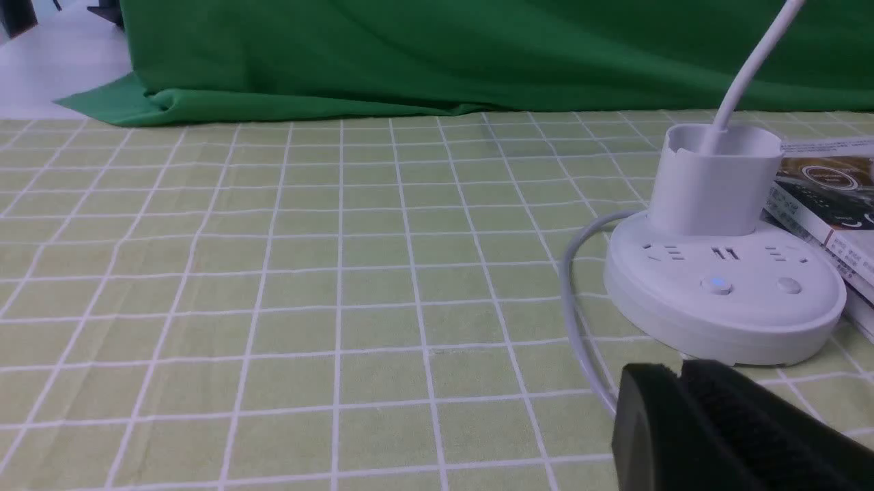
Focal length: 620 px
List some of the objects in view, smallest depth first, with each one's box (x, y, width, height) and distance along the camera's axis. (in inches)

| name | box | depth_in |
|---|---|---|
| white desk lamp | [560, 0, 286, 414] | 14.1 |
| book | [767, 137, 107, 164] | 17.3 |
| green cloth | [59, 0, 815, 126] | 24.2 |

